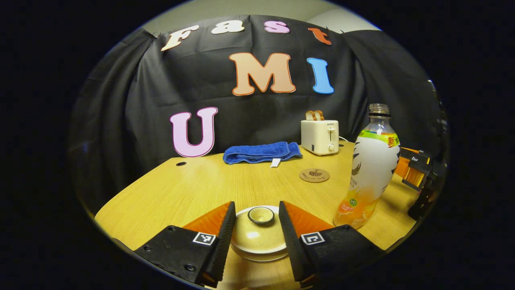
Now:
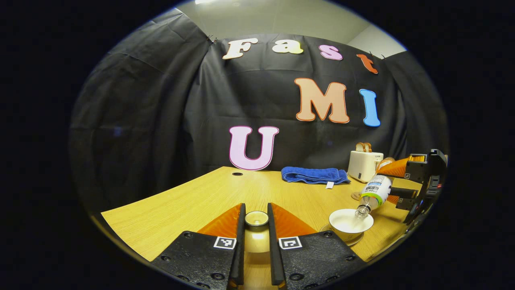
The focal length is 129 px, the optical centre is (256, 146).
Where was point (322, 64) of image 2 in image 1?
[264, 38]
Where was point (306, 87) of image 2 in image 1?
[242, 61]
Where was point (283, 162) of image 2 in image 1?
[228, 142]
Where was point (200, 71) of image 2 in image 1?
[138, 68]
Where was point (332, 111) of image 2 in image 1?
[275, 82]
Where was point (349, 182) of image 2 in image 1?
[301, 156]
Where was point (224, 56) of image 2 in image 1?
[163, 48]
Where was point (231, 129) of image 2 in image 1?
[172, 118]
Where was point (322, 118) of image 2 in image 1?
[262, 90]
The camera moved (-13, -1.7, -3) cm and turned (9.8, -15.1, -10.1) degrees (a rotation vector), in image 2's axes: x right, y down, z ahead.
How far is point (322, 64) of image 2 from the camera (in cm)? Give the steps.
In image 1: (264, 38)
Lens distortion: too large to triangulate
Depth: about 63.1 cm
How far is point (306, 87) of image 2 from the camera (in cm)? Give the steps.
In image 1: (242, 61)
Lens distortion: too large to triangulate
Depth: about 65.8 cm
